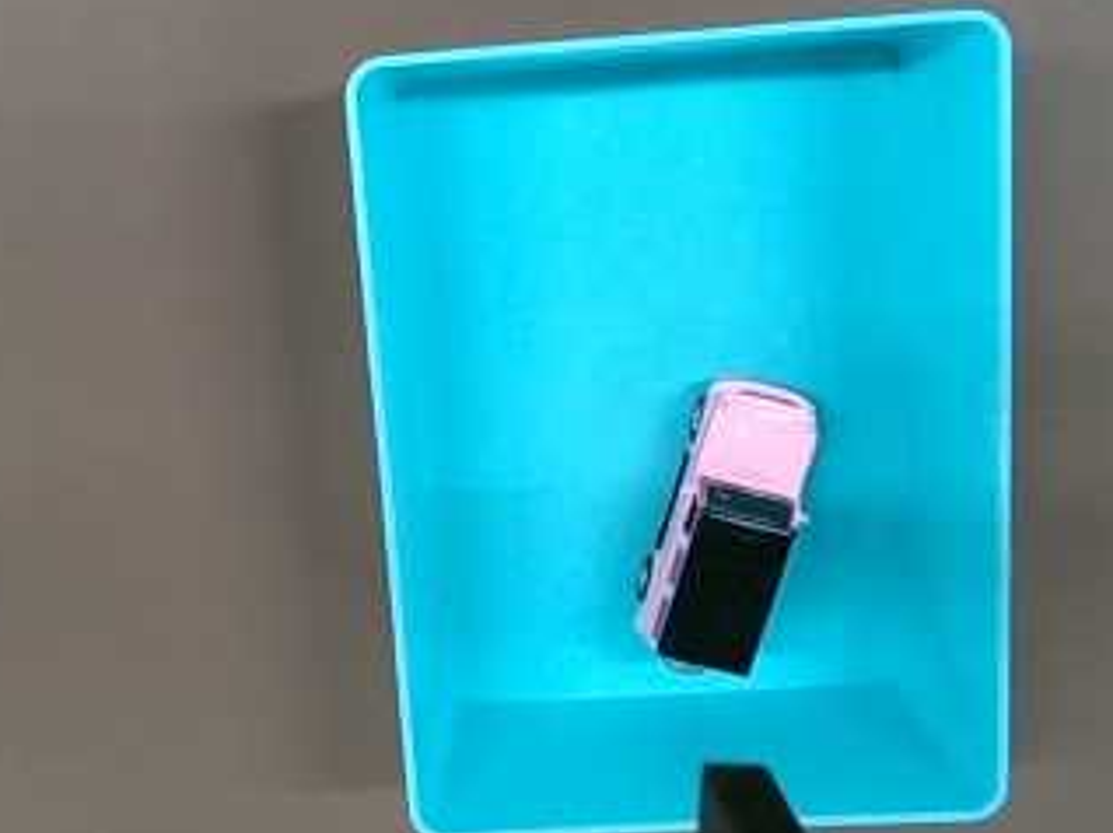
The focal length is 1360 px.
What size is the pink jeep toy along its longest edge?
A. 6.3 centimeters B. 12.6 centimeters
Answer:
B
For a two-finger grasp, how wide is the pink jeep toy?
A. 9.9 centimeters B. 2.8 centimeters C. 1.5 centimeters D. 5.2 centimeters
Answer:
D
Say the depth of the turquoise bin.
A. 19.7 centimeters B. 11.3 centimeters C. 59.8 centimeters D. 34.3 centimeters
Answer:
C
how far the pink jeep toy at (712,575) from the turquoise bin at (617,225)
A. 9.3 centimeters B. 15.6 centimeters C. 26.1 centimeters
Answer:
B
What distance separates the pink jeep toy from the camera?
A. 11.8 centimeters B. 26.0 centimeters C. 57.0 centimeters
Answer:
C
